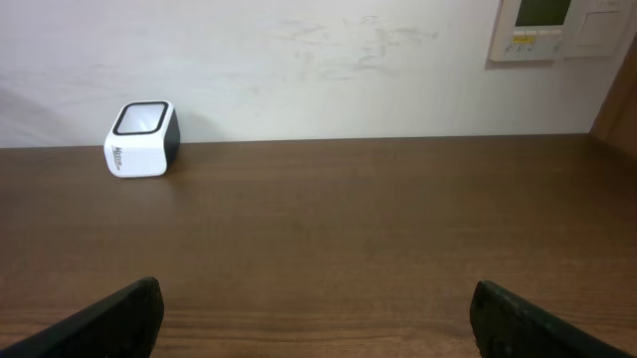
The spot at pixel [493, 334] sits three inches from the camera.
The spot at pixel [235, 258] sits fourteen inches from the camera.
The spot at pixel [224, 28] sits twenty-one inches from the camera.
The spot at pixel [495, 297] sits three inches from the camera.
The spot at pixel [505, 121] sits twenty-five inches from the camera.
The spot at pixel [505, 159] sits twenty-two inches from the camera.
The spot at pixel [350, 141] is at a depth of twenty-five inches.
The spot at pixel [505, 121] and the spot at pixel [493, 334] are twenty-six inches apart.
